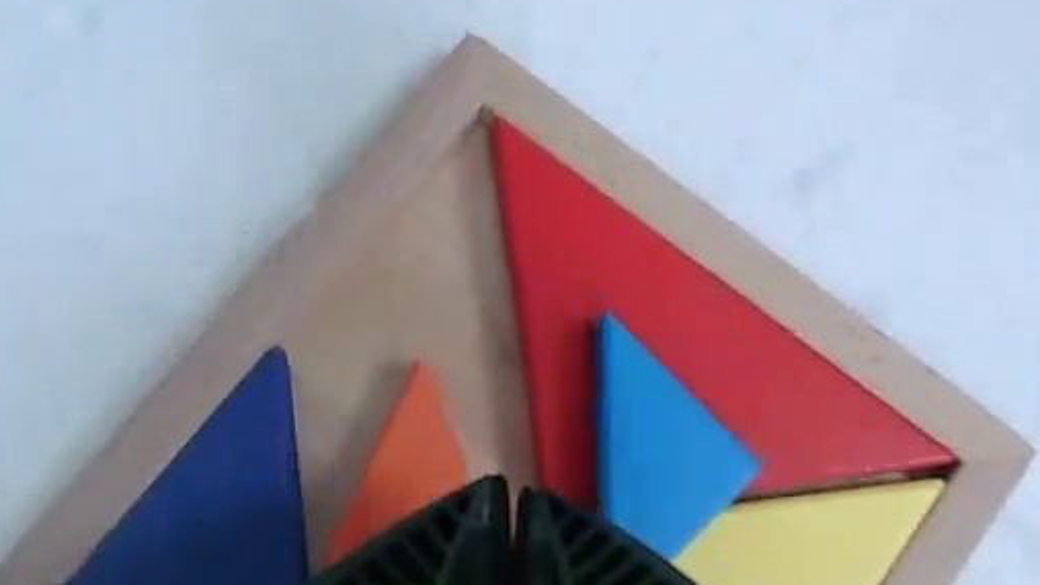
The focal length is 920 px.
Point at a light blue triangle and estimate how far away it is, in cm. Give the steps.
Pixel: (655, 448)
Edge pixels: (597, 481), (688, 388)
Size in the image = √((688 − 597)² + (481 − 388)²) = 130 px
Actual size ≈ 2.1 cm
Distance from the camera = focal length × actual size ÷ size in the image = 920 × 2.1 ÷ 130 = 14.9 cm
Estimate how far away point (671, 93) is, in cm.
16.7
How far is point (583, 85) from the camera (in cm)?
16.6
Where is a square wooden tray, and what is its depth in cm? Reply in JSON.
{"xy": [245, 296], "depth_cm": 15.0}
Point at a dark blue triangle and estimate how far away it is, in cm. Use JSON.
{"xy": [204, 520], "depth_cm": 14.2}
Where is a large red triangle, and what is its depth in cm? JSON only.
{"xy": [696, 315], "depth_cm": 15.4}
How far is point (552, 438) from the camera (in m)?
0.149
